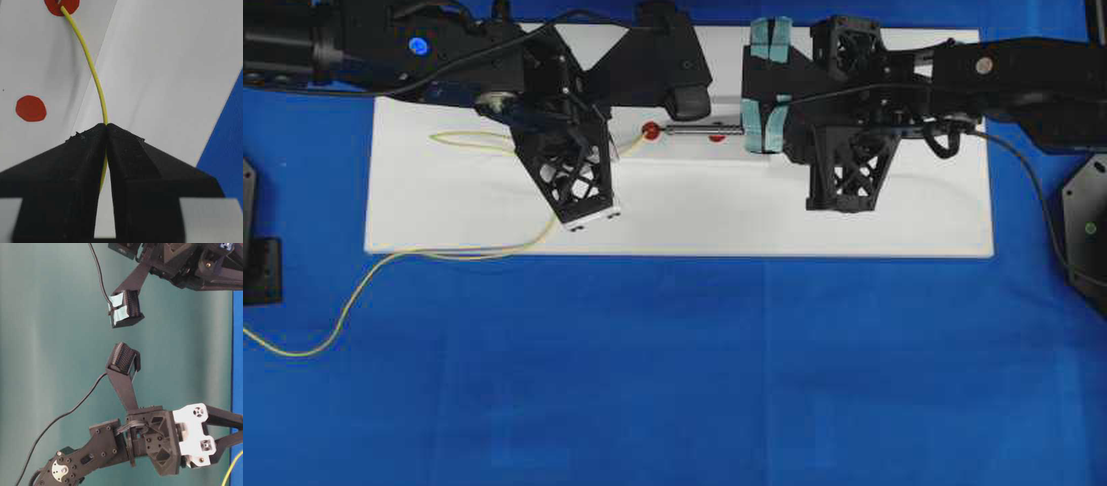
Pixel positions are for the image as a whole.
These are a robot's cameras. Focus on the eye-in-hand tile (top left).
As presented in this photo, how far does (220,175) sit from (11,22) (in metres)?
0.177

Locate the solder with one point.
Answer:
[91,68]

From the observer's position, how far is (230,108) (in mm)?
237

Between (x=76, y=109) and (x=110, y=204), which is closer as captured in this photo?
(x=76, y=109)

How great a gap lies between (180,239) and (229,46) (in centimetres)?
17.6

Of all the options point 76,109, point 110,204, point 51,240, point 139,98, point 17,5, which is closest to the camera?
point 51,240

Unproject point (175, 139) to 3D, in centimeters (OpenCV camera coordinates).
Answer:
(3.6, 1.2, 23.4)

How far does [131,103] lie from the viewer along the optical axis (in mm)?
221

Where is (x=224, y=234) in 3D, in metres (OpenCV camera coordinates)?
(0.019, 0.020, 0.064)

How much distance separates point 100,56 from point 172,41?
1.75 inches

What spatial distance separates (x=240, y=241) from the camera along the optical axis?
0.064 meters

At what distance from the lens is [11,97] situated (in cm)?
18.6

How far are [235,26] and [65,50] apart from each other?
0.345 ft

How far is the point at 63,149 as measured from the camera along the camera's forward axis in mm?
105

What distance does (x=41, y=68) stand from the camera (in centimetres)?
18.1

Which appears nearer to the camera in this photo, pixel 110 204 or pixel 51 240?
pixel 51 240

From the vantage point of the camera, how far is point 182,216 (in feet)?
0.217

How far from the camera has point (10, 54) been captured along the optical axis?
0.176 m
